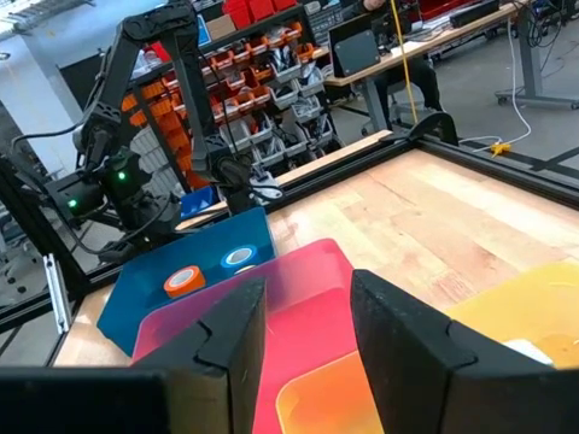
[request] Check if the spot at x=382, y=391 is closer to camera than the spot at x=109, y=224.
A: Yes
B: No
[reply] A
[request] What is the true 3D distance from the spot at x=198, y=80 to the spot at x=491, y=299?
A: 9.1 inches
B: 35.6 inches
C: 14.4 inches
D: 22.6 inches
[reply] D
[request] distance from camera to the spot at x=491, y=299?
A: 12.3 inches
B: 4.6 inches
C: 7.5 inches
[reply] A
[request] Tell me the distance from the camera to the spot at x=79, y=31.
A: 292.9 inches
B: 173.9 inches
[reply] B
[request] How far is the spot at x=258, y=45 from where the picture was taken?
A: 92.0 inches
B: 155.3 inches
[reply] A
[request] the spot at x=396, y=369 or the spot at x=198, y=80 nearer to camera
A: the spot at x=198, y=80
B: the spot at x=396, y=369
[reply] B
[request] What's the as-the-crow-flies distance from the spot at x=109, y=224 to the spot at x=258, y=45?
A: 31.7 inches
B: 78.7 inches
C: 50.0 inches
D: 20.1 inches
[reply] B
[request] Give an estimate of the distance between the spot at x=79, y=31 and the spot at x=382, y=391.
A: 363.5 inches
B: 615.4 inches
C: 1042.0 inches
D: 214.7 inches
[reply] D
